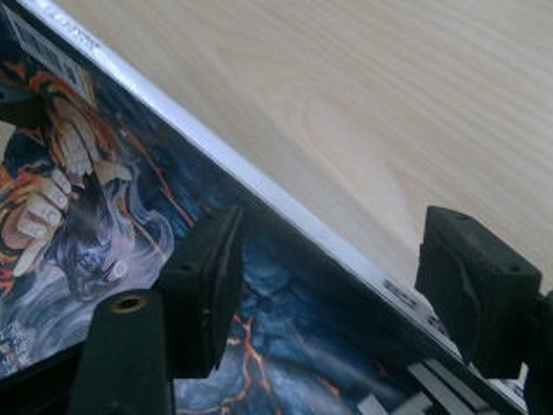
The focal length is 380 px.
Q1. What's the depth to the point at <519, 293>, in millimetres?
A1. Roughly 65 mm.

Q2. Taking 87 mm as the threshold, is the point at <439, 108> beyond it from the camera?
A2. Yes.

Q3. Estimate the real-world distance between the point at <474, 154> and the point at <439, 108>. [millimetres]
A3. Roughly 35 mm.

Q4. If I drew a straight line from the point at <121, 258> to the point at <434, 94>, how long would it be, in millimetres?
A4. Roughly 187 mm.

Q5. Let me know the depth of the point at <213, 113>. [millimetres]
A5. Roughly 235 mm.

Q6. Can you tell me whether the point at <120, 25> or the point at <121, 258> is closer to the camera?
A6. The point at <121, 258>.

